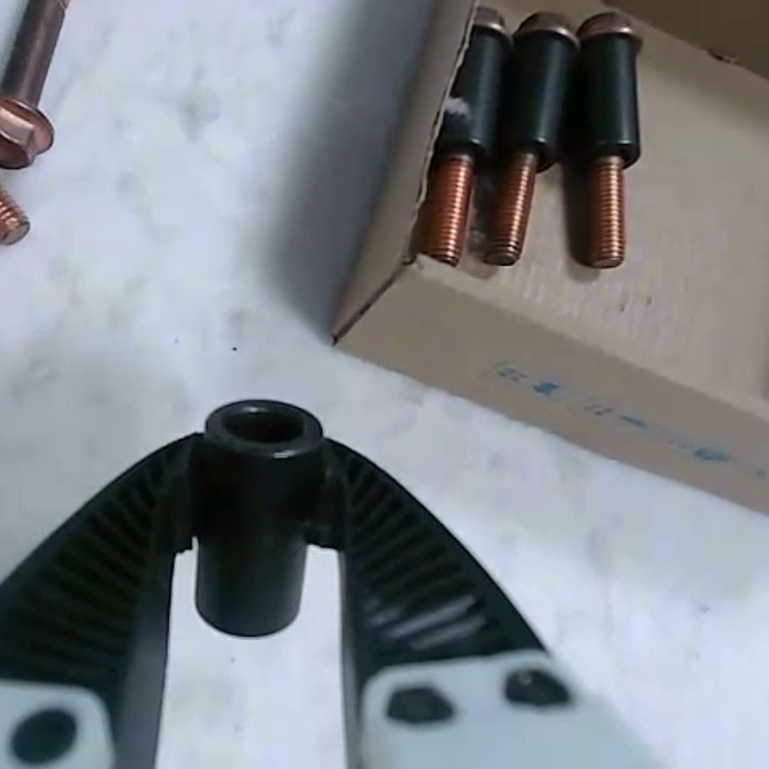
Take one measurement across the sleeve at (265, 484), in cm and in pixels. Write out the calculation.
Physical size ≈ 4.2 cm
Endpoints: (262, 399), (271, 635)
Size in the image = sqrt((271 - 262)^2 + (635 - 399)^2) = 236 px
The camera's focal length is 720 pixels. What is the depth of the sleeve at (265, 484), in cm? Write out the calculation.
Depth = focal length * physical size / size in the image = 720 * 4.2 / 236 = 12.8 cm
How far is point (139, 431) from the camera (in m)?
0.172
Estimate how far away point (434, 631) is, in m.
0.088
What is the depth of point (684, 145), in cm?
23.1
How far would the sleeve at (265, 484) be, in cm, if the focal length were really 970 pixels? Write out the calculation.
Depth = focal length * physical size / size in the image = 970 * 4.2 / 236 = 17.3 cm
